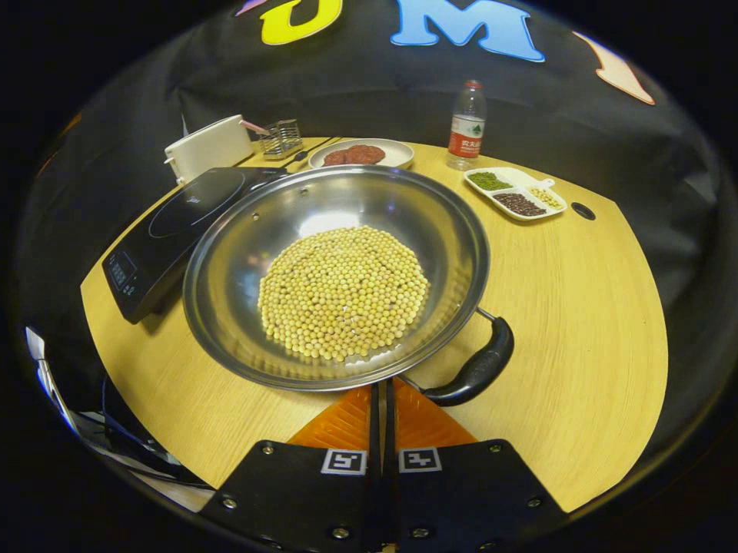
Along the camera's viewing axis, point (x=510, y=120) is 377 mm out.
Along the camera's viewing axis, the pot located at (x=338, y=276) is 238 mm out.
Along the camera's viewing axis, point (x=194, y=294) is 173 mm out.
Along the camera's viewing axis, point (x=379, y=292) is 223 mm out.
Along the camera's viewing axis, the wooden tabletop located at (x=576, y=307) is 211 mm out.
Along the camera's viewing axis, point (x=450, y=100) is 408 mm out.
